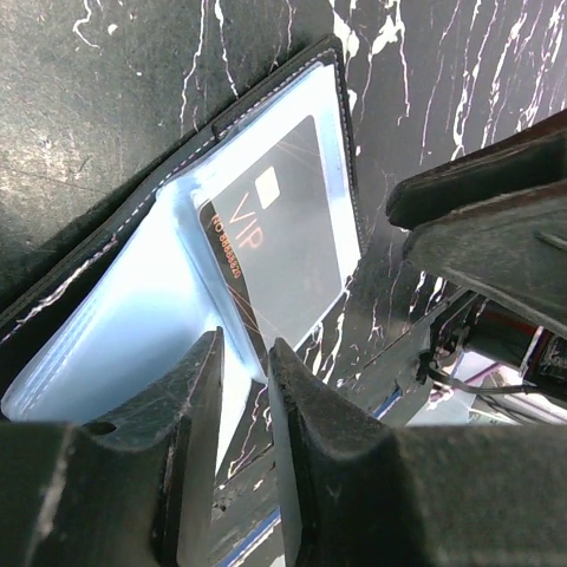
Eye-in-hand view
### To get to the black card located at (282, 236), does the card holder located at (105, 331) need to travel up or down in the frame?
up

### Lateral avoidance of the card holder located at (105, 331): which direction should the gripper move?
right

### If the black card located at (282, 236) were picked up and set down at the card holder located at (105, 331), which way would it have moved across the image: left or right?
left

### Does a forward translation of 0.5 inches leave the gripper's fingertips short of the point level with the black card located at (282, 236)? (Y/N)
Y

